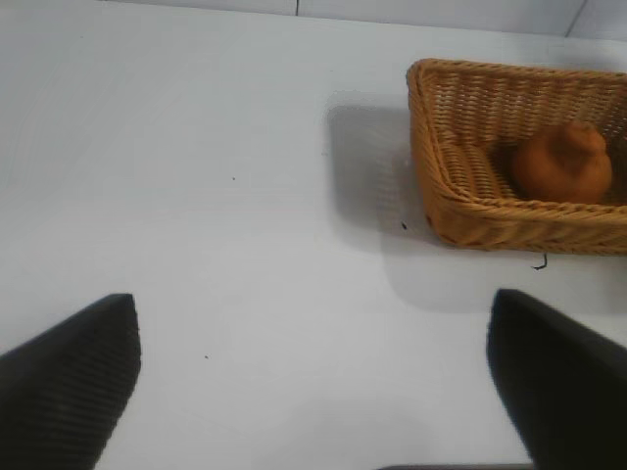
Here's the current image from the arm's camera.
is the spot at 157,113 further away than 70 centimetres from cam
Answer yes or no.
No.
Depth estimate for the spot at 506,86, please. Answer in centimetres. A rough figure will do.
Depth: 49 centimetres.
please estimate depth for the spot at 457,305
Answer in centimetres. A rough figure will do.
41 centimetres or so.
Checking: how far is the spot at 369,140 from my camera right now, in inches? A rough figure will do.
21 inches or so.
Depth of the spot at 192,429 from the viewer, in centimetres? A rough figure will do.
34 centimetres, roughly.
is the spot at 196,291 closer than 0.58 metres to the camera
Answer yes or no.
Yes.
